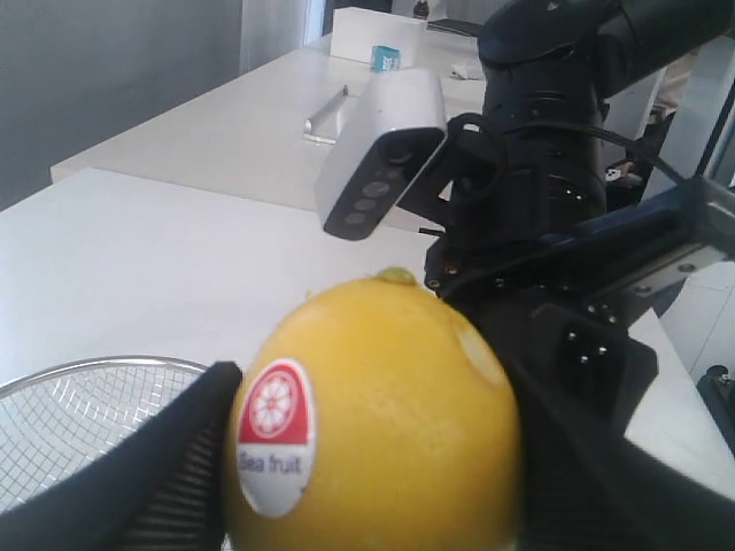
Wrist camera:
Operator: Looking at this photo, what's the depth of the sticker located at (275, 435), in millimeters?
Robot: The sticker located at (275, 435) sits about 85 mm away.
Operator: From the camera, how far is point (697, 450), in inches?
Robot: Looks like 18.4 in.
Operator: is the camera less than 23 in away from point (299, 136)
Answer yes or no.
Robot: no
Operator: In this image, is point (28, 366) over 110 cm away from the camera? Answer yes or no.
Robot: no
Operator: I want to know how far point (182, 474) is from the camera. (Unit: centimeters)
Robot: It's 8.1 cm away.
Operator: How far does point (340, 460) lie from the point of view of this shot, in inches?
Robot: It's roughly 3.2 in from the lens.
